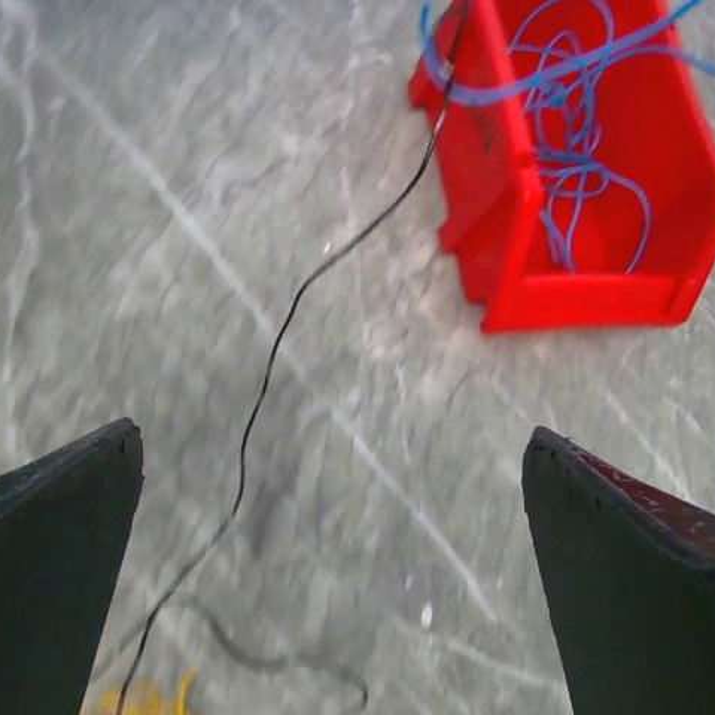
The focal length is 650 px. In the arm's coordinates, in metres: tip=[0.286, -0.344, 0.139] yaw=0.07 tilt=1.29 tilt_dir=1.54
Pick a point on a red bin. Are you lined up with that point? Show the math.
Red bin: at (538, 297)
Where the gripper would land, going straight down: (245, 514)
Error right in the picture ≈ 0.117 m
Error up in the picture ≈ 0.096 m
Picture right, in the arm's axes = (cos(yaw), sin(yaw)) = (cos(0.07), sin(0.07)) = (0.998, 0.070)
Picture up, in the arm's axes = (-sin(yaw), cos(yaw)) = (-0.070, 0.998)
Move = error right · picture right + error up · picture up = 0.117 · (0.998, 0.070) + 0.096 · (-0.070, 0.998) = (0.110, 0.104) m
Target = tip + move = (0.286, -0.344) + (0.110, 0.104) = (0.396, -0.240) m
Length of the move = √(0.110² + 0.104²) = 0.151 m
Lined up (within 0.02 m)? 0.151 ≥ 0.02, so no
